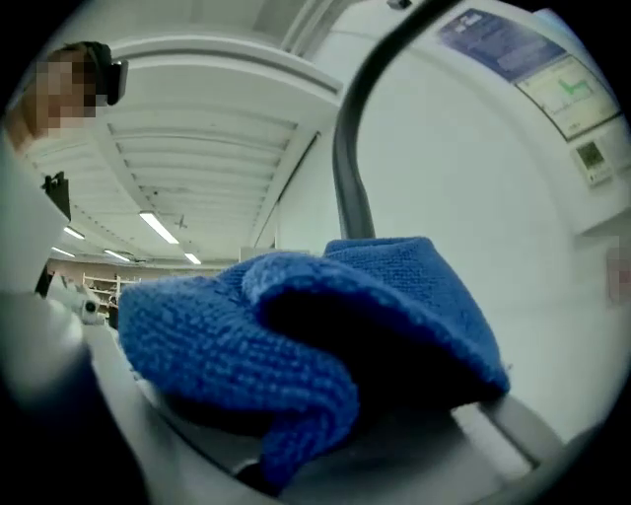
Estimate the camera's range to the pole seen at (351, 167). Answer in millimetres. Tell me briefly.
Close to 124 mm.

How far back from the lens is the surface at (447, 224)? Answer in millimetres. Tell me briefly.
That's 336 mm.

600 mm: is the surface at (439, 223) farther than that from the camera? (Y/N)
N.

Which sits further from the lens, the surface at (260, 202) or the surface at (187, 164)? Tell me briefly.
The surface at (260, 202) is the farther one.

Tell me how far into the scene the surface at (194, 172) sits, measured from the camera. Answer in millimetres. Tell me briefly.
It's roughly 1253 mm from the lens.

how far is the pole seen at (351, 167) from the surface at (187, 164) in real life
Answer in millimetres. Tell me briefly.
Approximately 1872 mm.

Let me know how far beyond the surface at (369, 121) the surface at (235, 186) sits along the viewing direction. Answer in millimetres. Tell me briefly.
Roughly 1089 mm farther from the camera.

